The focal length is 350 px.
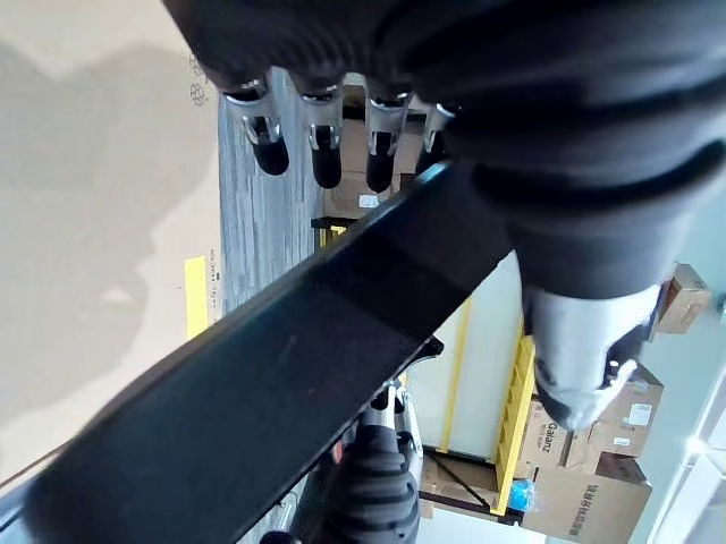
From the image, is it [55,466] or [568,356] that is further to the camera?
[568,356]

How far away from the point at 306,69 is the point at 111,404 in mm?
81

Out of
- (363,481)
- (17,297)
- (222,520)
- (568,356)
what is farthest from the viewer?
(17,297)

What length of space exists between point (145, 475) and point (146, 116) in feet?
1.142

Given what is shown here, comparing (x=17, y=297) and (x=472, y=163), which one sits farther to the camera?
(x=17, y=297)

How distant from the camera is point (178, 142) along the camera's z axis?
35.4cm

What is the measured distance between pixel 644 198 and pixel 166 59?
1.317 ft

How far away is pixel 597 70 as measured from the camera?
0.143 feet

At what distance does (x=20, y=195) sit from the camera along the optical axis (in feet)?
0.746

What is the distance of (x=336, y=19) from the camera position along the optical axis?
63 millimetres

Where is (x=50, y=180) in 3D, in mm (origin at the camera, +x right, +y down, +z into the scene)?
(-221, -77, 244)

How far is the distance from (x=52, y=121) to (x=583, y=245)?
1.075 ft

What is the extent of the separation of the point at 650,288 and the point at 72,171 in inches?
13.49

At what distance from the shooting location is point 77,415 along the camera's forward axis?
30.0 centimetres

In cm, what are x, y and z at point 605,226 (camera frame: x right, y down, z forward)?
(3.8, -1.1, 5.7)

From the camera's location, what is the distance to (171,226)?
1.179 feet

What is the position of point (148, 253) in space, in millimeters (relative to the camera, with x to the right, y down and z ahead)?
(-210, -36, 336)

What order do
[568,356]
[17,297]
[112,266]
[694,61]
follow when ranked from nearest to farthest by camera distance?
[694,61]
[568,356]
[17,297]
[112,266]

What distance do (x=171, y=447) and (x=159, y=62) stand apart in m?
0.373

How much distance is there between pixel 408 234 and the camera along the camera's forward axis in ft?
0.355

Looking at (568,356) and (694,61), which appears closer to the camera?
(694,61)

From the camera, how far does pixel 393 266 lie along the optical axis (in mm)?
106

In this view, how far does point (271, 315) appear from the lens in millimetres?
82
